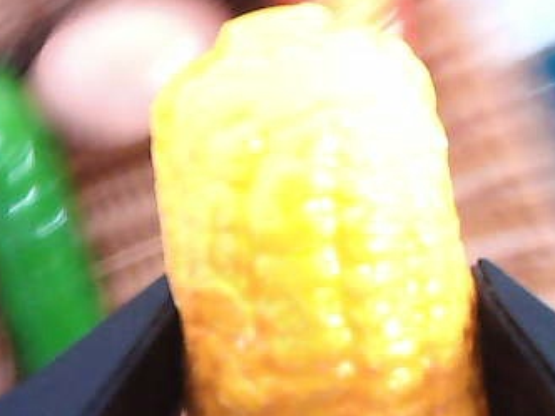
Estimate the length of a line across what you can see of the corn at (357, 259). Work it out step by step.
Actual span ≈ 3.9 cm
Endpoints: (172, 290), (462, 242)
Apparent span = √((462 − 172)² + (290 − 242)²) = 294 px
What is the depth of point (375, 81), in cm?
9.8
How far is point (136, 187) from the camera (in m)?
0.251
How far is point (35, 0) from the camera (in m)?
0.239
